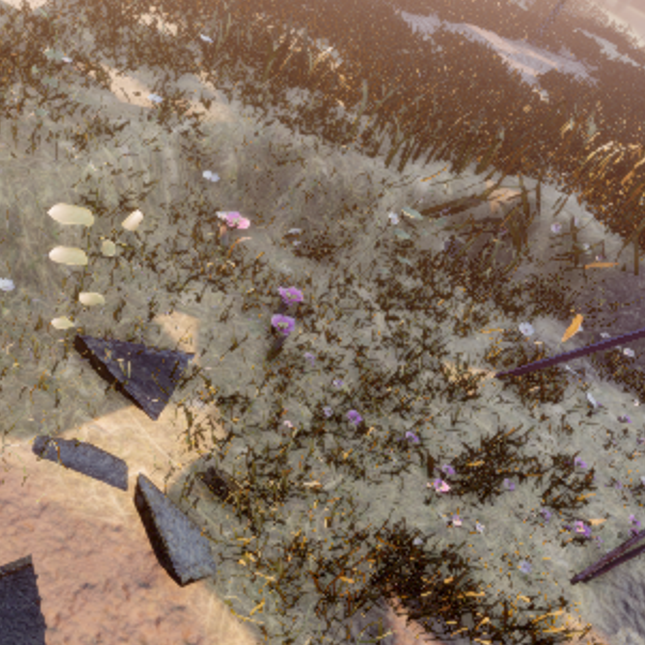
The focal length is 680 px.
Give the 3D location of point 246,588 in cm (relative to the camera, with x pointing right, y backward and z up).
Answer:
(-72, -620, -255)

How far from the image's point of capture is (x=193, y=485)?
22.8 feet

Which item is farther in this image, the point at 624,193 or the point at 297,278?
the point at 624,193

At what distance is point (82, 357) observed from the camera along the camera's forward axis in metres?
7.60

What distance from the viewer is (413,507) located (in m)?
8.10

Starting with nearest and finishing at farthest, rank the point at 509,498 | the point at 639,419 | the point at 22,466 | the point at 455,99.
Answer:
the point at 22,466 < the point at 509,498 < the point at 639,419 < the point at 455,99

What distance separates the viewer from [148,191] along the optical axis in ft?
33.6

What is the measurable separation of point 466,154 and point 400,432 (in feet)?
23.7

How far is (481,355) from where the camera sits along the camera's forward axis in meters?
11.6

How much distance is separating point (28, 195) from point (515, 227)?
30.1ft

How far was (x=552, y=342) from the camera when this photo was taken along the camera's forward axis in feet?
42.7

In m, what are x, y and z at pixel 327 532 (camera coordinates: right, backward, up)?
(0.04, -7.16, -2.27)

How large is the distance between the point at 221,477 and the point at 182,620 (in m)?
1.64

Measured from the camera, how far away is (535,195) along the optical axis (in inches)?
611

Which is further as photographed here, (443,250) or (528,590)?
(443,250)

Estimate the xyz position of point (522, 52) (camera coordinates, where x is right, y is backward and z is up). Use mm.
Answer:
(6912, -28702, 9529)

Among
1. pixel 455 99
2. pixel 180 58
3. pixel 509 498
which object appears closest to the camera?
pixel 509 498

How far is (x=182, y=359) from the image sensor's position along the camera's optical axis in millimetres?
8465

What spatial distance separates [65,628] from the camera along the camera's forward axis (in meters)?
5.10

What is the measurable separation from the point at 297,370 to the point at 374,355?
1.59 metres

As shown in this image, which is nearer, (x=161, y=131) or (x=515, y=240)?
(x=161, y=131)

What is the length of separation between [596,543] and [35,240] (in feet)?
25.6

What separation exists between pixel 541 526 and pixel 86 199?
7172 mm
